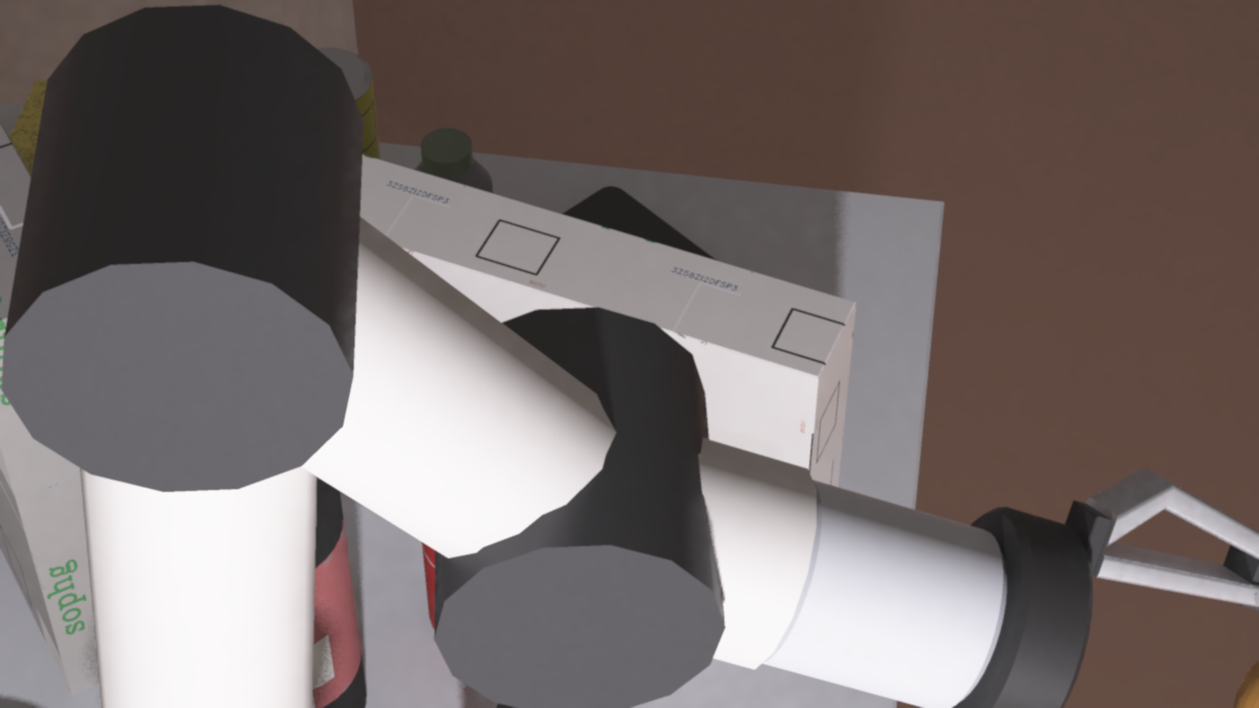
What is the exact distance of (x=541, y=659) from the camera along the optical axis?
2.582 ft

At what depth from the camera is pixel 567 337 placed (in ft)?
2.63

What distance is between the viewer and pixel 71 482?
121.7cm

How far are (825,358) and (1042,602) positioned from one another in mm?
434

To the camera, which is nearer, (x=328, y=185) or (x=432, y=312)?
(x=328, y=185)

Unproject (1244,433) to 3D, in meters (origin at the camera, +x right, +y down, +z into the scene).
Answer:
(0.610, 0.079, 2.487)

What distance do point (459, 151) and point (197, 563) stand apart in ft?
2.47

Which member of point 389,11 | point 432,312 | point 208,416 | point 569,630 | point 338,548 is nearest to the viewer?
point 208,416

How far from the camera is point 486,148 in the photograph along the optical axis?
2.76 meters

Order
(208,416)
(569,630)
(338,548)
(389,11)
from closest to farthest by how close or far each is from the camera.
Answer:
(208,416)
(569,630)
(338,548)
(389,11)

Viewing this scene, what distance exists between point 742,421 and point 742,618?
48.0 cm

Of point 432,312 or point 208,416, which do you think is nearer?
point 208,416

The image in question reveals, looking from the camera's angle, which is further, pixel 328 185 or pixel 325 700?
pixel 325 700

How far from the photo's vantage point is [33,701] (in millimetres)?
1327

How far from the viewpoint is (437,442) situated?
28.16 inches

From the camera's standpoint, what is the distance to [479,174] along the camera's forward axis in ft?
4.83

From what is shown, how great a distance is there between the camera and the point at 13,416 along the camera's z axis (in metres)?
1.17

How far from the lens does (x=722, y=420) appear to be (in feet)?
4.19

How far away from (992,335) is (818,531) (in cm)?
180.2

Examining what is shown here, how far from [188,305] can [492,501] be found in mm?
146

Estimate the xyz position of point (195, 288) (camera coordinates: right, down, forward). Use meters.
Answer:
(-0.107, -0.016, 0.620)

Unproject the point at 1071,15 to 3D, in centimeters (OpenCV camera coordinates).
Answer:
(51.4, -39.4, 291.5)

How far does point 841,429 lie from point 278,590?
2.008 feet
